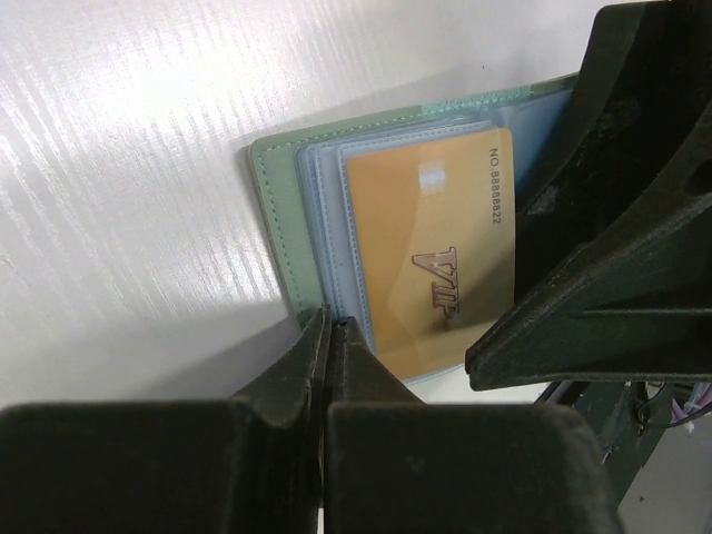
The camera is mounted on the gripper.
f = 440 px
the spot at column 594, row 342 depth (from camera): 13 centimeters
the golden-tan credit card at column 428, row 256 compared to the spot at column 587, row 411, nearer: the golden-tan credit card at column 428, row 256
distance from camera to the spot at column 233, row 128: 13 centimeters
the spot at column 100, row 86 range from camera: 11 centimeters
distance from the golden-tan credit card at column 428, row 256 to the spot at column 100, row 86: 10 centimeters
